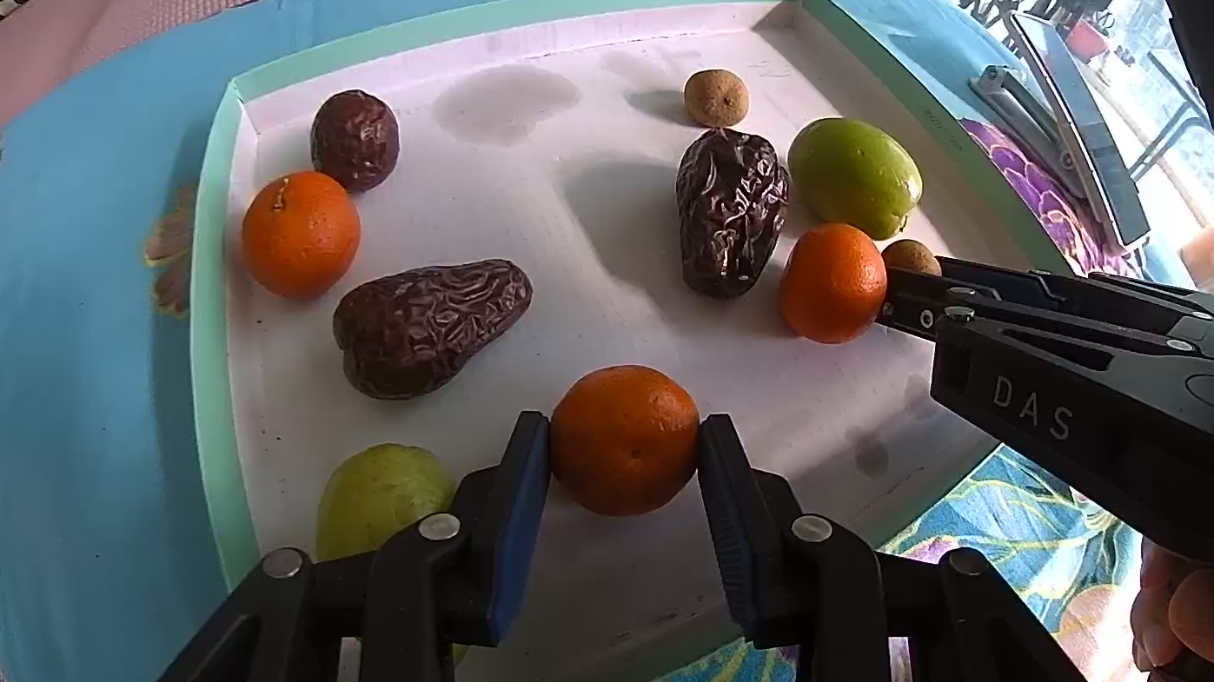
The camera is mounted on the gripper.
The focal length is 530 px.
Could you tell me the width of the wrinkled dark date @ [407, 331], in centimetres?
roughly 2.8 cm
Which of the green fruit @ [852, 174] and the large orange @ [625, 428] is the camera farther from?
The green fruit is deeper.
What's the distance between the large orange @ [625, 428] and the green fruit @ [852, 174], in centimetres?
11.4 cm
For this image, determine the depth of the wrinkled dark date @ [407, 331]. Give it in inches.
It's roughly 4.6 in from the lens.
